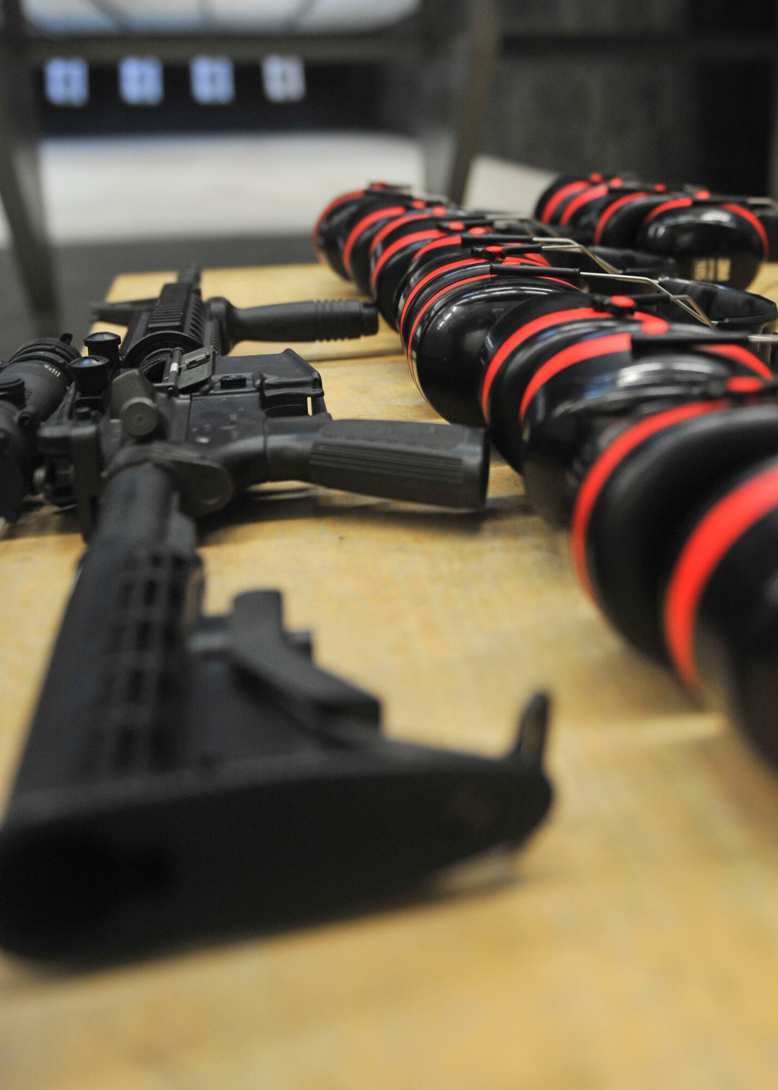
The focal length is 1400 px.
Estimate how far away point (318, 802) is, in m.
0.437
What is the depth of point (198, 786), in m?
0.429
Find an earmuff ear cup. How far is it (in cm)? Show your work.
Pixel: (464, 335)
Edge pixels: (427, 399), (497, 277)
Span in pixels = √((497 − 427)² + (399 − 277)²) = 141 px
Actual span ≈ 7.4 cm
Distance from the camera = focal length × actual span ÷ span in pixels = 1400 × 7.4 ÷ 141 = 73.5 cm
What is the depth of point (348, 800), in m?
0.439
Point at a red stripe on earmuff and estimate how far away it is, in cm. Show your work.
Pixel: (607, 471)
Edge pixels: (570, 547), (698, 401)
Span in pixels = √((698 − 570)² + (547 − 401)²) = 194 px
Actual span ≈ 7.2 cm
Distance from the camera = focal length × actual span ÷ span in pixels = 1400 × 7.2 ÷ 194 = 52.0 cm
